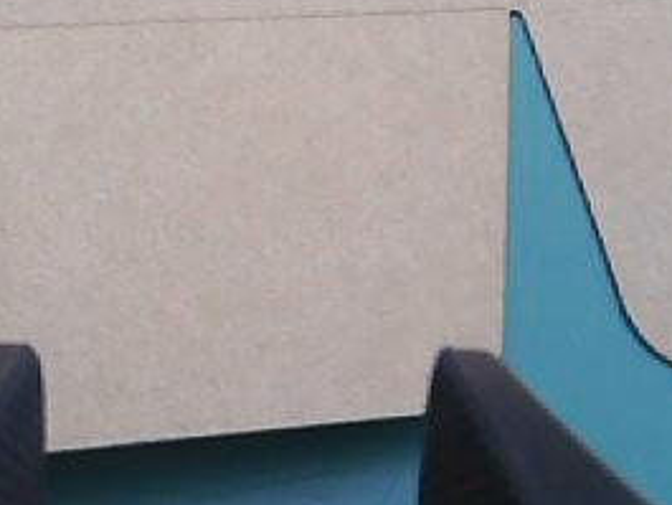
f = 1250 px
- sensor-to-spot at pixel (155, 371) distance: 24.4 cm
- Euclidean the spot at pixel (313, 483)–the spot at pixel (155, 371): 4.4 cm
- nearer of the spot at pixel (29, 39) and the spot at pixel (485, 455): the spot at pixel (485, 455)
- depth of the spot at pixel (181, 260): 25.7 cm
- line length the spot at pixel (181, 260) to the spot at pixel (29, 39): 6.3 cm
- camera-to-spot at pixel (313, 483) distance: 26.6 cm
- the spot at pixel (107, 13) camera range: 28.0 cm
